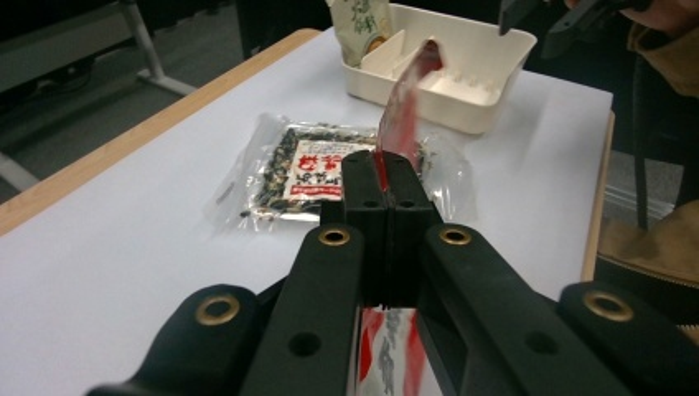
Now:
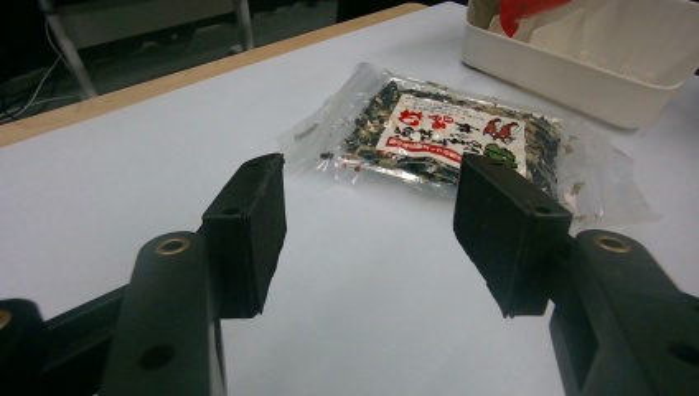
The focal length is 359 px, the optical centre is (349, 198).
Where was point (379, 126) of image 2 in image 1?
[283, 176]
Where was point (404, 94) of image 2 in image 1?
[301, 140]
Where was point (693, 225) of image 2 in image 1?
[516, 207]
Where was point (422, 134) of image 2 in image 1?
[318, 177]
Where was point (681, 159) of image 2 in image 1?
[513, 152]
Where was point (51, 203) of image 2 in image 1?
[19, 309]
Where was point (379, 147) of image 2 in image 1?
[286, 196]
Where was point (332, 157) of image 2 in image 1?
[249, 214]
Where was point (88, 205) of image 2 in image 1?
[53, 302]
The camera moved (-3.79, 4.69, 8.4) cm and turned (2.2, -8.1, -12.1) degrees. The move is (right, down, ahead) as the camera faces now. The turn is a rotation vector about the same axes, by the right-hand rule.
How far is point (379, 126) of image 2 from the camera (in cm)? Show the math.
Match in image 1: (283, 176)
Lens distortion: small
With the camera's turn undone = (283, 176) rotated by (-2.2, 8.1, 12.1) degrees = (339, 182)
Shift in y = 182 - 126 = 56 px
Pixels from centre = 182 - 198 = -16 px
Depth = (focal length * move down - pixels from centre * move ahead) / shift = (359 * 4.69 - (-16) * 8.4) / 56 = (1683.71 - (-134.4)) / 56 = 1818.11 / 56 = 32.5 cm
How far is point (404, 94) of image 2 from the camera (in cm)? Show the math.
Match in image 1: (301, 140)
Lens distortion: small
With the camera's turn undone = (301, 140) rotated by (-2.2, 8.1, 12.1) degrees = (363, 151)
Shift in y = 151 - 94 = 57 px
Pixels from centre = 151 - 198 = -47 px
Depth = (focal length * move down - pixels from centre * move ahead) / shift = (359 * 4.69 - (-47) * 8.4) / 57 = (1683.71 - (-394.8)) / 57 = 2078.51 / 57 = 36.5 cm
